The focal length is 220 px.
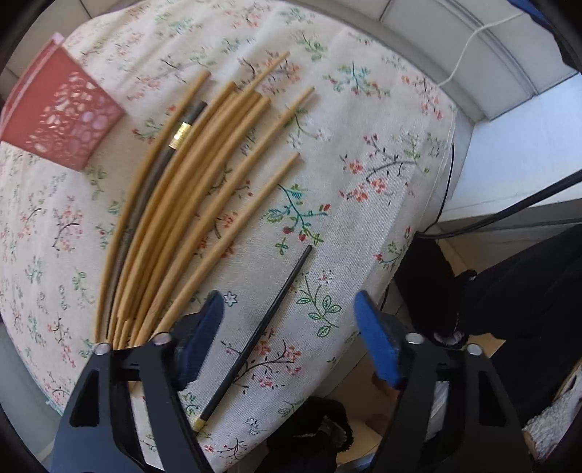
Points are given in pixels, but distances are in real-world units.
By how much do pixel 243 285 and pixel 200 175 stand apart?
0.080m

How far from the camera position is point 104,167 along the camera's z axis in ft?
0.443

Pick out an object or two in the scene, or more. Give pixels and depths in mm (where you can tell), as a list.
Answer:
- basket (60, 112)
- gold band (180, 136)
- single black chopstick (260, 329): 144 mm

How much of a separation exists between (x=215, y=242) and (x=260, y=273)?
0.037 m

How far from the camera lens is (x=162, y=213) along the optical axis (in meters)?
0.136

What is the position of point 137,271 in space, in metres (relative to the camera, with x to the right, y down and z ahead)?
(-0.110, 0.024, 0.132)

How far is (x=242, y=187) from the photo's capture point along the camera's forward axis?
14.8cm

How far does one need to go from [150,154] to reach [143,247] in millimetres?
70

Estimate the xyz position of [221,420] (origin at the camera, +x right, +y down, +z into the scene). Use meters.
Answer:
(-0.059, 0.155, 0.136)

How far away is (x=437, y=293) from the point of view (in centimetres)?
35.4

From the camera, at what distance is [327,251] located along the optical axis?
0.151 metres

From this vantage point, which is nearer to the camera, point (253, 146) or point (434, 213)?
point (253, 146)

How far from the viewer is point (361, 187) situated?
15.6cm

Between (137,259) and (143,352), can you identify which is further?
(137,259)

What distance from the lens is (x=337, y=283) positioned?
0.495 ft

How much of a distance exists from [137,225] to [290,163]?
4.82 inches

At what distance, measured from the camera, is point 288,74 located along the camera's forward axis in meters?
0.156

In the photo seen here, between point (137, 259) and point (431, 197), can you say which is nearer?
point (137, 259)
